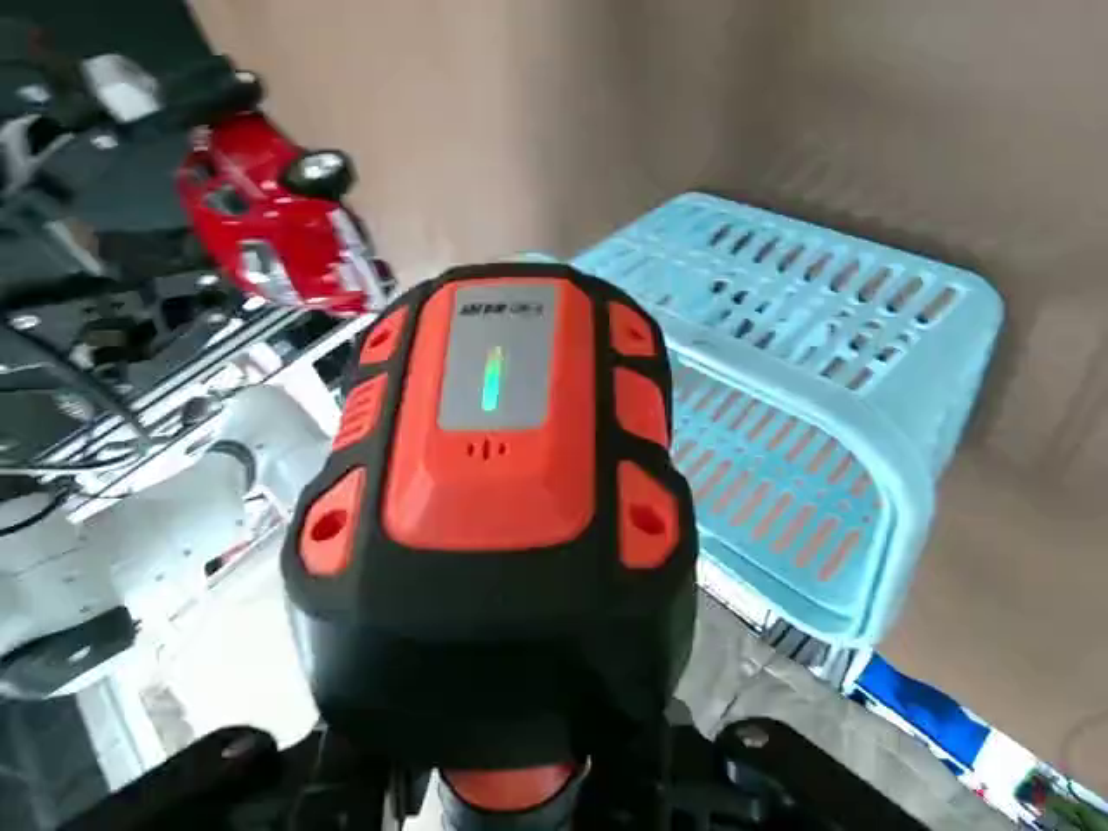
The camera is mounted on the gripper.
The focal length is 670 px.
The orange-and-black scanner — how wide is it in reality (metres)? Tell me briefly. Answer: Around 0.065 m, I'd say.
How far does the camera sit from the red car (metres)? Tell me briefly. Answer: Roughly 0.185 m.
